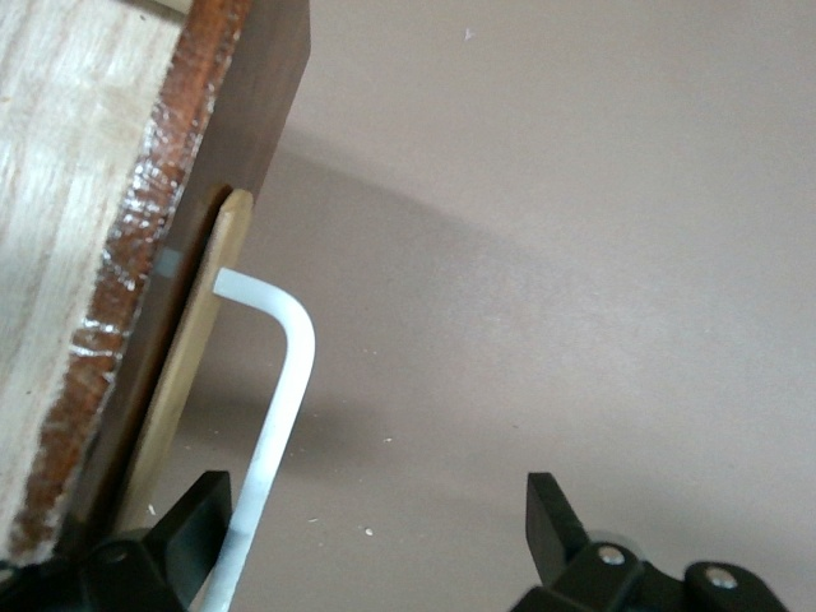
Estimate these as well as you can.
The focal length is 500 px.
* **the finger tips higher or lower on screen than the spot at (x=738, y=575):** higher
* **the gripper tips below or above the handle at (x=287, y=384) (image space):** below
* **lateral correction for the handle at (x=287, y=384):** left
